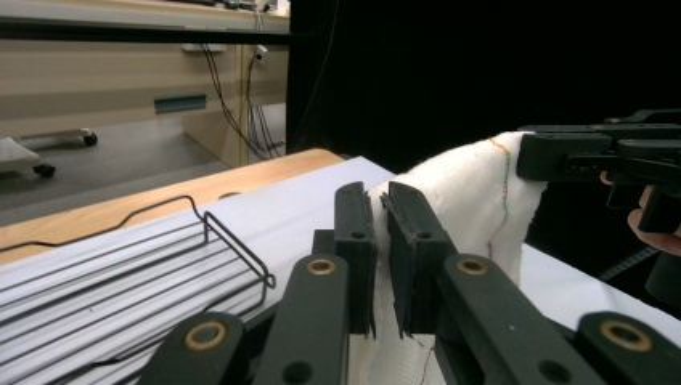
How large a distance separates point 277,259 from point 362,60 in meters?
1.286

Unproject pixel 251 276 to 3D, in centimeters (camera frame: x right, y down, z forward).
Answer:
(-9.1, 8.6, 35.5)

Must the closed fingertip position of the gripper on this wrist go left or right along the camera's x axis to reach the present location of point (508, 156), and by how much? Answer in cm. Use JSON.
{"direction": "right", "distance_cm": 7.6}

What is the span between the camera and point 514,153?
0.180 meters

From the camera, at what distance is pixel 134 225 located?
424mm

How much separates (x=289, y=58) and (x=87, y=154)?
1127mm

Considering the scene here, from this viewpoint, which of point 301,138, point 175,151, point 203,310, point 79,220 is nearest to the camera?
point 203,310

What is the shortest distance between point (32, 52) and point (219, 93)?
0.616 m

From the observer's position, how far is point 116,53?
3.918 ft

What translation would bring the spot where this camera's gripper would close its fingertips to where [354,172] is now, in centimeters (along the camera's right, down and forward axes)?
(1.3, -4.2, 48.4)

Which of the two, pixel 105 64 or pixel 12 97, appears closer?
pixel 12 97

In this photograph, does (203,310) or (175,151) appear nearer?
(203,310)

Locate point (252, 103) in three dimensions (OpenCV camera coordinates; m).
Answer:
(-0.416, -0.423, 1.646)

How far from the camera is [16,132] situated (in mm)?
1103

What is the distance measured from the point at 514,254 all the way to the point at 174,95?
1.492 metres

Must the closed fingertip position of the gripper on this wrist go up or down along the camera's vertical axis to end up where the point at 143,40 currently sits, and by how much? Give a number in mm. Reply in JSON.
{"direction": "up", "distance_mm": 415}

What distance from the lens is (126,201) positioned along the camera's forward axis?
463 millimetres

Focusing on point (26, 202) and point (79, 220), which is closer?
point (79, 220)

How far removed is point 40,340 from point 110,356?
55 mm

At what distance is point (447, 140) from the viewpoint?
1.303 metres

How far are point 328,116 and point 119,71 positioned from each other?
813mm

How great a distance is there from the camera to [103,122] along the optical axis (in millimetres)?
1266

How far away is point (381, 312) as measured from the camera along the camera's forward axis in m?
0.095

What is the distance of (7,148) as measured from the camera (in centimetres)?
141.9

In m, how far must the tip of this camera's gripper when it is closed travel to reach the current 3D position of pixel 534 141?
0.112

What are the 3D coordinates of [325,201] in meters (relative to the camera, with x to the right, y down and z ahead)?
(-0.023, 0.012, 0.504)

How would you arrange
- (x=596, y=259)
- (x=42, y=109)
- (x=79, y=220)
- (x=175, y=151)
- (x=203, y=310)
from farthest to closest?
(x=175, y=151), (x=42, y=109), (x=596, y=259), (x=79, y=220), (x=203, y=310)
